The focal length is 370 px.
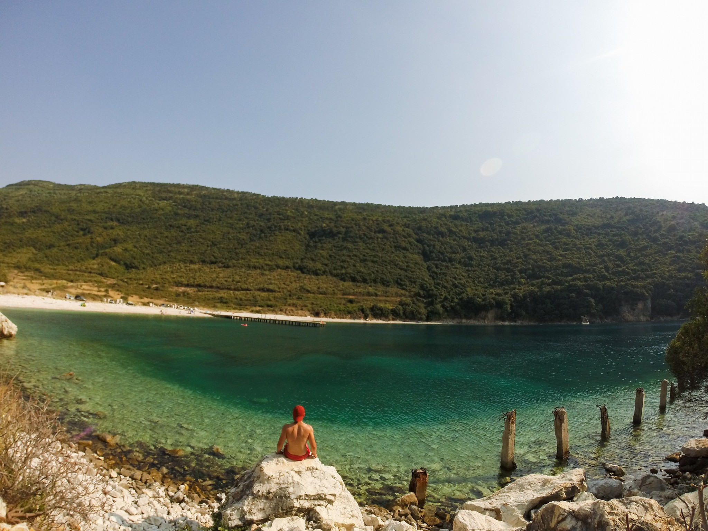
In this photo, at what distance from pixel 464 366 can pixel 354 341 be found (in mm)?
17728

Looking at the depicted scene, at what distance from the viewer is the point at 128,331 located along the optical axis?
134ft

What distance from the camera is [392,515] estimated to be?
9.37m

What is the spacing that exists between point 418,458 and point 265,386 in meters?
12.1

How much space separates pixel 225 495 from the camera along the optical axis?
9.65m

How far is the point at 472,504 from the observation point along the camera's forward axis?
928 centimetres

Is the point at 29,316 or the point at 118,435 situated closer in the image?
the point at 118,435

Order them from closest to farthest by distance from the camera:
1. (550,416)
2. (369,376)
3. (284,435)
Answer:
(284,435) < (550,416) < (369,376)

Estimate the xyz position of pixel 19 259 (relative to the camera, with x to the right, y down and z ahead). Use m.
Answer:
(-65.62, -1.19, 72.12)

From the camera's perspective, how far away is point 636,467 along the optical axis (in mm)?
13219

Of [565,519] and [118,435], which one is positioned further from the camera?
[118,435]

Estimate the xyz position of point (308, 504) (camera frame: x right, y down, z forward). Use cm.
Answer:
(-86, 451, 694)

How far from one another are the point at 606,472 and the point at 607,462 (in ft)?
4.36

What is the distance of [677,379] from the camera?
13.6 meters

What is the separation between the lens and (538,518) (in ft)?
18.7

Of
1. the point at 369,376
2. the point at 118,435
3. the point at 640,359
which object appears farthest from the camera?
the point at 640,359

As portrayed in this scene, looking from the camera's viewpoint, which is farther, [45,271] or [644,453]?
[45,271]

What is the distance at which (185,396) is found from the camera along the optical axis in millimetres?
19188

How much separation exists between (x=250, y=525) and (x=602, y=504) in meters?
5.56

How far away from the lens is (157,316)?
190 ft

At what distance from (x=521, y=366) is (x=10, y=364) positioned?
38.4m

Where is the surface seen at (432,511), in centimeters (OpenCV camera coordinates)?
(212, 667, 996)

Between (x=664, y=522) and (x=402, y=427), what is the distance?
43.6 ft
